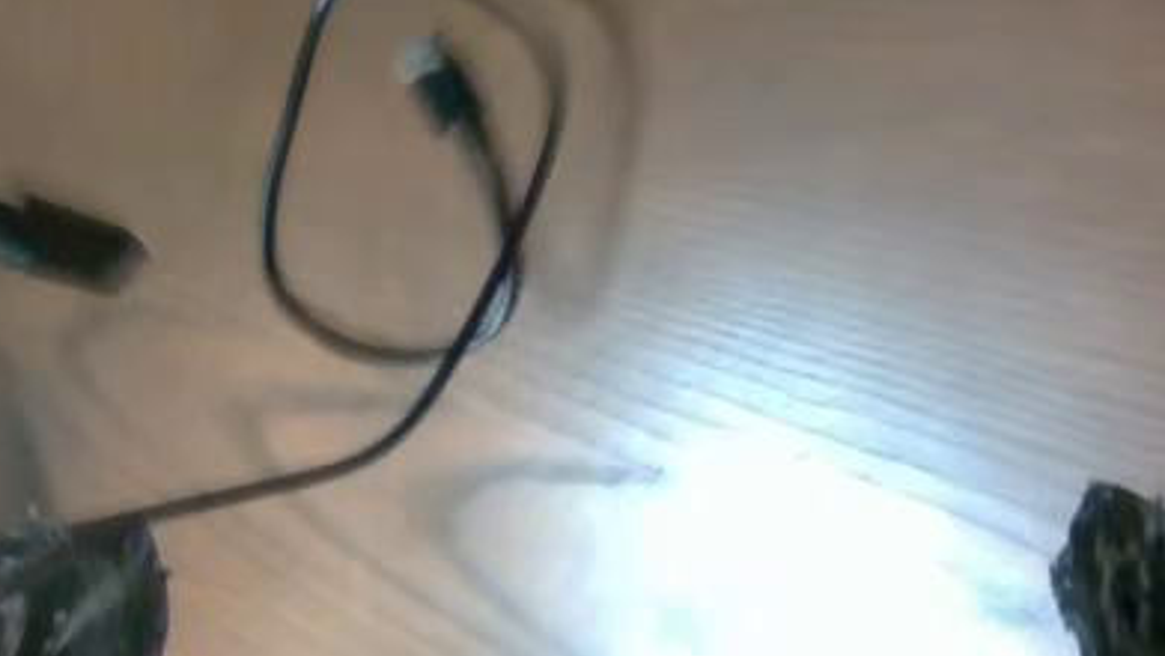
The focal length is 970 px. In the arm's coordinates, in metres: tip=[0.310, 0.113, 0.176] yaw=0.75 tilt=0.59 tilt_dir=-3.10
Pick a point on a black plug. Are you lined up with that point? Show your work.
Black plug: at (55, 243)
Where the gripper would land: (904, 331)
Error right in the image ≈ -0.365 m
Error up in the image ≈ 0.010 m
Image right, in the arm's axes = (cos(yaw), sin(yaw)) = (cos(0.75), sin(0.75)) = (0.732, 0.682)
Image up, in the arm's axes = (-sin(yaw), cos(yaw)) = (-0.682, 0.732)
Move = error right * image right + error up * image up = -0.365 * (0.732, 0.682) + 0.010 * (-0.682, 0.732) = (-0.274, -0.242) m
Target = tip + move = (0.310, 0.113) + (-0.274, -0.242) = (0.036, -0.129) m
Length of the move = sqrt((-0.274)^2 + (-0.242)^2) = 0.366 m
Lined up (within 0.02 m)? 0.366 >= 0.02, so no
